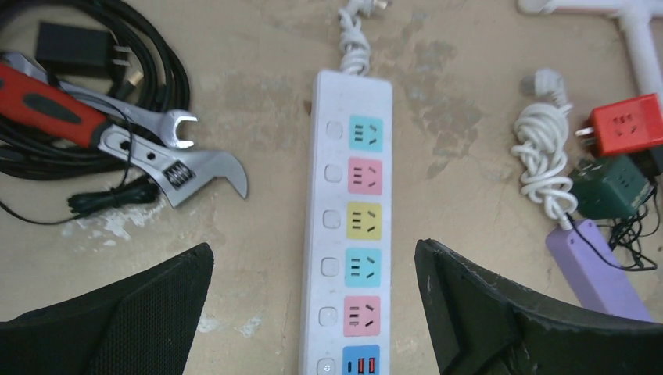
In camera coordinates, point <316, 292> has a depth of 28.5 centimetres.
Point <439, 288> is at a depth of 11.9 centimetres.
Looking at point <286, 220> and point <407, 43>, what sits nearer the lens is point <286, 220>.
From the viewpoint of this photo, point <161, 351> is 9.8 centimetres away.
